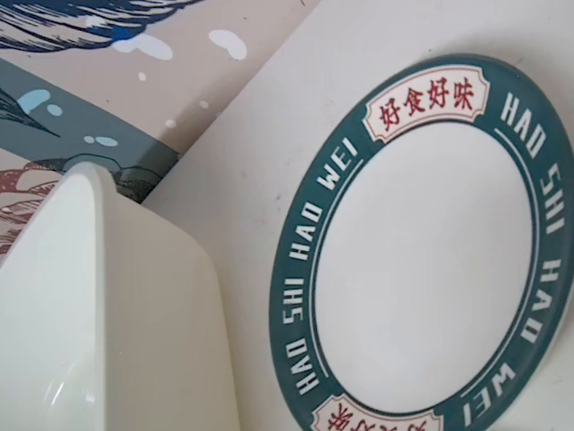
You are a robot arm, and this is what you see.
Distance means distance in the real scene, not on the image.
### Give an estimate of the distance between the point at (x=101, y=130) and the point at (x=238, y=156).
14.2 centimeters

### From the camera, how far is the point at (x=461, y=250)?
23.8 centimeters

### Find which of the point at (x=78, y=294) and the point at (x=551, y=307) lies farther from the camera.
the point at (x=78, y=294)

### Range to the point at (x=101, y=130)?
51.1 centimeters

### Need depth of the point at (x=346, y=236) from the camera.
30.0 centimeters

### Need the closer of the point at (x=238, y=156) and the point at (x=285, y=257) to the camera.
the point at (x=285, y=257)

